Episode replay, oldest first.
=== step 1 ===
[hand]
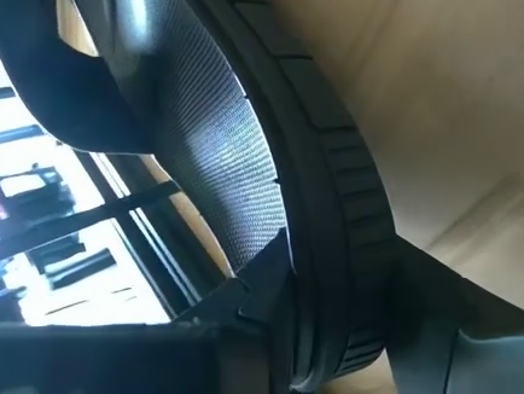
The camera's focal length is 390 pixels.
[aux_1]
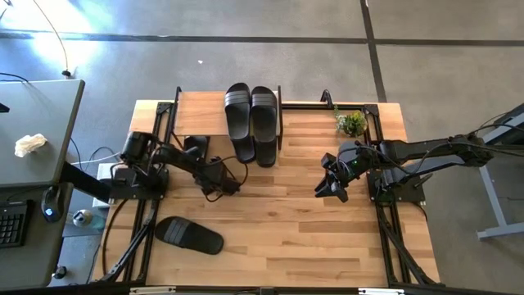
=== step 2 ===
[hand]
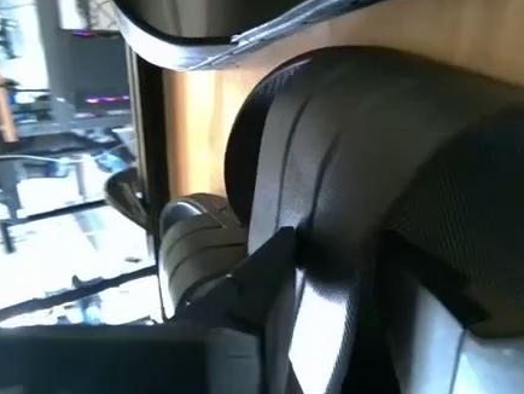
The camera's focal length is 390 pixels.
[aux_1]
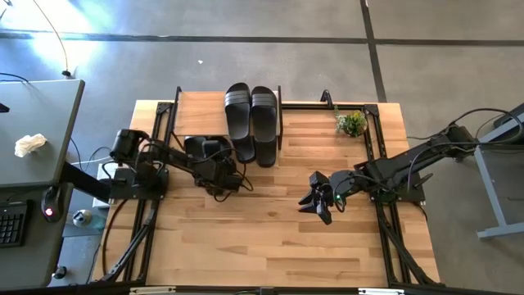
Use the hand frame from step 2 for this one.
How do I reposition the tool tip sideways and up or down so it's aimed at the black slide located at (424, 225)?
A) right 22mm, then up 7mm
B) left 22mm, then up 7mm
A
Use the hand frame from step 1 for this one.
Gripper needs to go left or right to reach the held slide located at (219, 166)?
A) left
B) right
A
